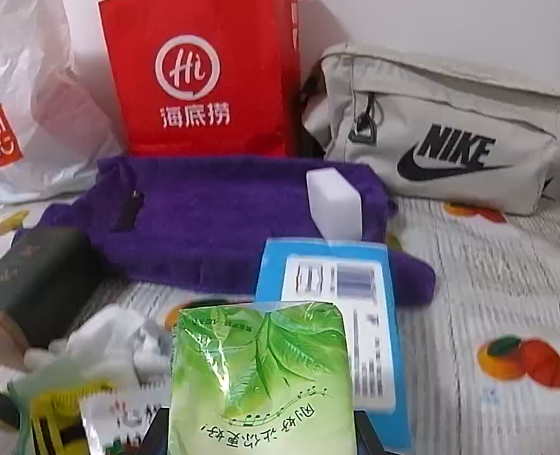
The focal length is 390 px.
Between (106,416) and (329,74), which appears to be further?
(329,74)

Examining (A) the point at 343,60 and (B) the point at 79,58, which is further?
(B) the point at 79,58

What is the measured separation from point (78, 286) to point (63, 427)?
14.8 cm

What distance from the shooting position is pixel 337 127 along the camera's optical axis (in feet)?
1.57

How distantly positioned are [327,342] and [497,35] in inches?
22.65

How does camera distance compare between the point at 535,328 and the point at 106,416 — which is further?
the point at 535,328

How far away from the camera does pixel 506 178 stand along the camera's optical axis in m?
0.42

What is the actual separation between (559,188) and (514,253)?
30.9 cm

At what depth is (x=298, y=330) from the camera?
0.369ft

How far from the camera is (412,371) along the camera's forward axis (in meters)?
0.25

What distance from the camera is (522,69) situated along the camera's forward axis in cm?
48.2

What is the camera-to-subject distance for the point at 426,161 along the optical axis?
0.43 m

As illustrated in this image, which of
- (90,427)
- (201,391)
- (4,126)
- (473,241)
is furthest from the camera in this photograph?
(4,126)

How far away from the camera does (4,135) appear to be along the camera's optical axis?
432mm

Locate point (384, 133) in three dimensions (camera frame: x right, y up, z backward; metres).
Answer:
(0.119, 0.113, -0.439)

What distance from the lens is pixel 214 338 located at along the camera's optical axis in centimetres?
11.0

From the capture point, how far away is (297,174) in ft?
1.56

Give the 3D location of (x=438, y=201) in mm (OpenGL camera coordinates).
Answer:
(197, 40, -464)

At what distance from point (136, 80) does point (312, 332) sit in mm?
469

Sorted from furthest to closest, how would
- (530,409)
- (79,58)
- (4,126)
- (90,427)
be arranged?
(79,58) → (4,126) → (530,409) → (90,427)

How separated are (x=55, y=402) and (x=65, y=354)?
0.04 meters

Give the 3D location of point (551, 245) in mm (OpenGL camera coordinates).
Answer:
(324, -1, -390)

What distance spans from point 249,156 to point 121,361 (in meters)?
0.32
